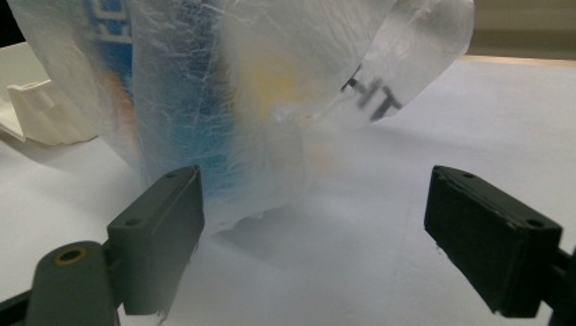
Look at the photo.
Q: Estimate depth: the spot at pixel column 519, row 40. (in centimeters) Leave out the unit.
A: 124.8
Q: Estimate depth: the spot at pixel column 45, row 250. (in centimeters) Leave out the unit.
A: 22.8
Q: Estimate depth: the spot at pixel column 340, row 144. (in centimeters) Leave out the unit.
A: 28.7
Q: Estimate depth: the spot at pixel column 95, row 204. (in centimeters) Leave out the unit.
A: 26.3
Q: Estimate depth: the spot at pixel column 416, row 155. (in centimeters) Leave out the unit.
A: 25.8
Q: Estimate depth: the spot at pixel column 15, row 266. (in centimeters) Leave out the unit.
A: 21.9
